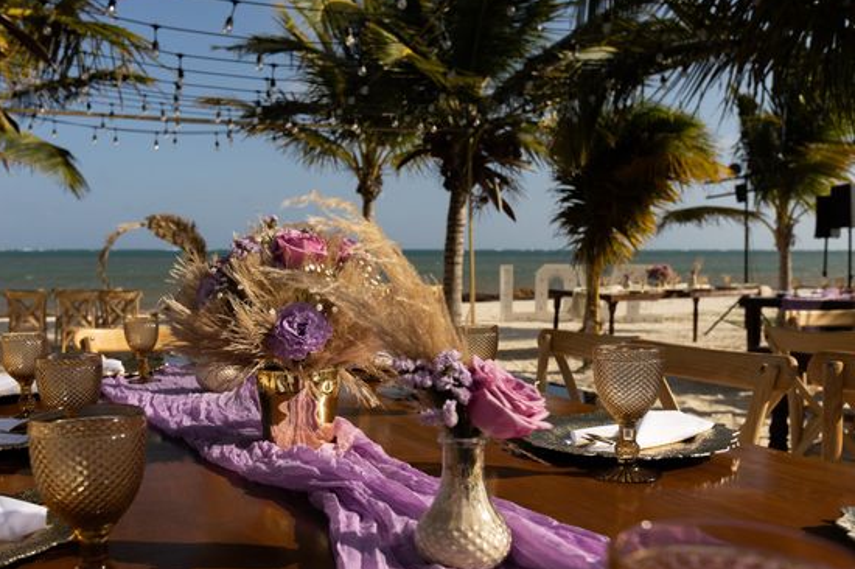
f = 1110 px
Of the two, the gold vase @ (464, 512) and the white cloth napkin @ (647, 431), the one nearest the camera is the gold vase.
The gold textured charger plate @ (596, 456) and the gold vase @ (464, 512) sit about 35 cm from each other.
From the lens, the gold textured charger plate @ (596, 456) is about 132 cm away.
